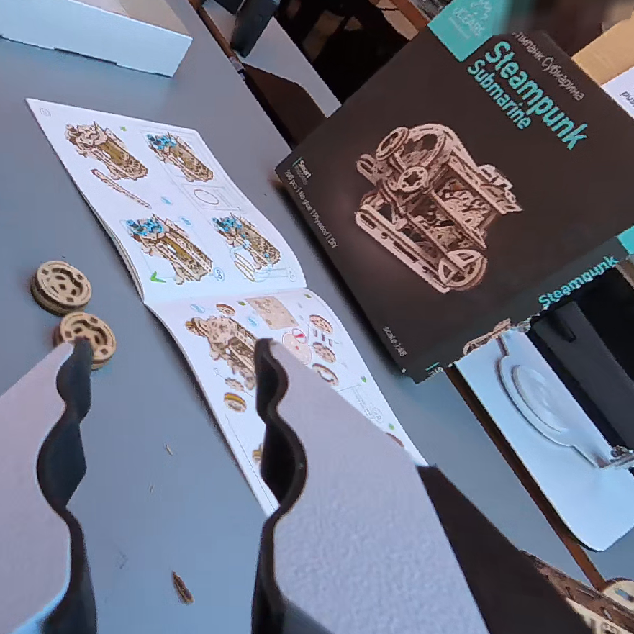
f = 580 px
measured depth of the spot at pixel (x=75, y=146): 33 cm
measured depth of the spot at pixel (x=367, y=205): 43 cm
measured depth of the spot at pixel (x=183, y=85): 48 cm
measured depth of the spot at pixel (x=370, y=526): 8 cm
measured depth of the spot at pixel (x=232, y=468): 25 cm
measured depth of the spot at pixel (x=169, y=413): 25 cm
